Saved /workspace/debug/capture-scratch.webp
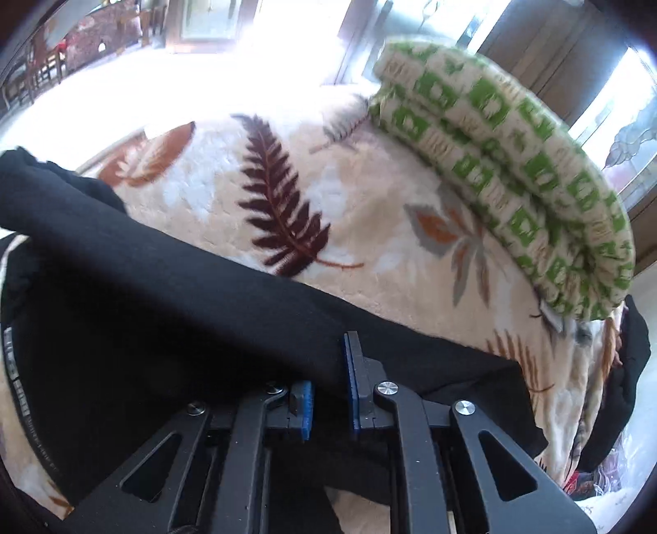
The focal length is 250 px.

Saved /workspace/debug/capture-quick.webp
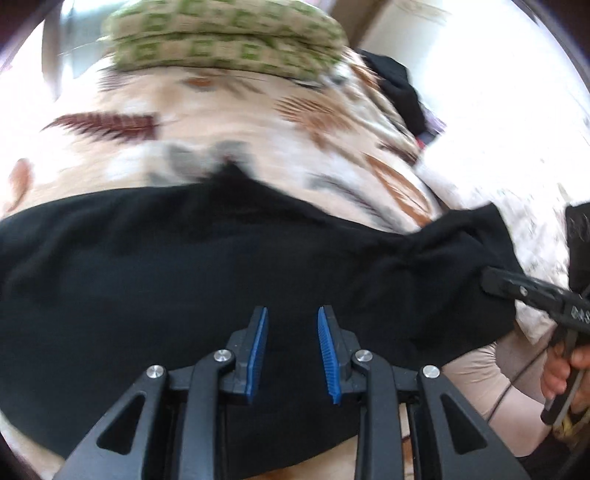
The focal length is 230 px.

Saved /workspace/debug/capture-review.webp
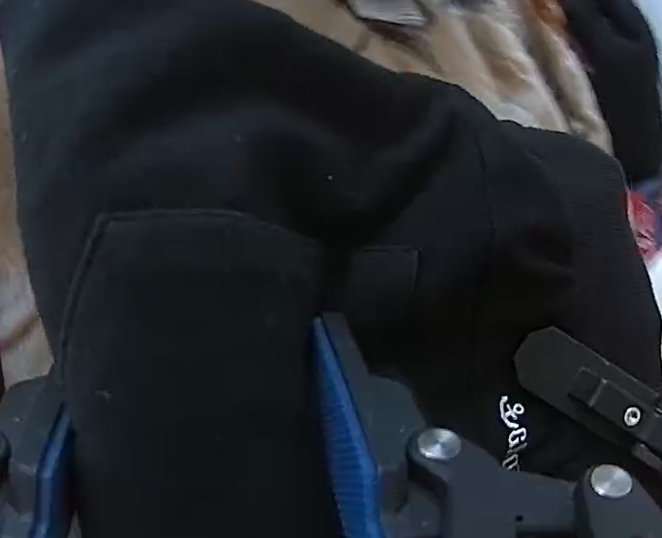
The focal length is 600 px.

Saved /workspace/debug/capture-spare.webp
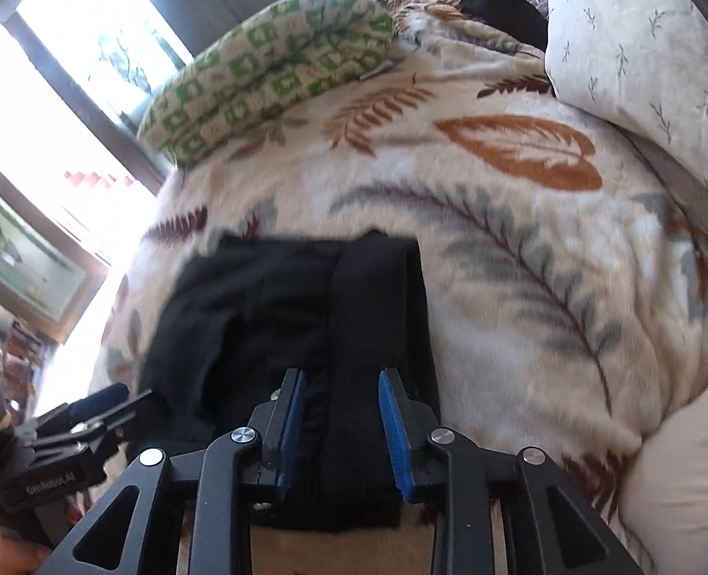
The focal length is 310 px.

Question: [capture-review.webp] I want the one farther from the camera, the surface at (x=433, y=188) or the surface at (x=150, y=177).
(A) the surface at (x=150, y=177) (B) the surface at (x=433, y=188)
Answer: B

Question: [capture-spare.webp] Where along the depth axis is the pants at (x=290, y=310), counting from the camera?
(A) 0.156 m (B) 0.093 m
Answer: A

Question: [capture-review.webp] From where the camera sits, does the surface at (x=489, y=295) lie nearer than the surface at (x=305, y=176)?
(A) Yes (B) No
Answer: B

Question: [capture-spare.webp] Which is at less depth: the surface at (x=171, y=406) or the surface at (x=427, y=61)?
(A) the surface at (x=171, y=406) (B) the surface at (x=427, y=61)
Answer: A

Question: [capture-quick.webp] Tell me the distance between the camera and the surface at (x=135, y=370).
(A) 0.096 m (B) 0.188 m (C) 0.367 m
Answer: A

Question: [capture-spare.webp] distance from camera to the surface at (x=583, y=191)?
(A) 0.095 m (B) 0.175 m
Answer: B

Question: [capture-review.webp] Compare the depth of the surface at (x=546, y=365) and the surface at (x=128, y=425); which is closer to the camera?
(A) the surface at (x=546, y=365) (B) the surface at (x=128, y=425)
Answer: B

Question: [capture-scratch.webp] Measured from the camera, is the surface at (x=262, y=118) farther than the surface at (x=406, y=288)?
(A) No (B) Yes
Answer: B

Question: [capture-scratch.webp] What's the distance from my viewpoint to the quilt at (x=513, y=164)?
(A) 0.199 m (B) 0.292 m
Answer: A

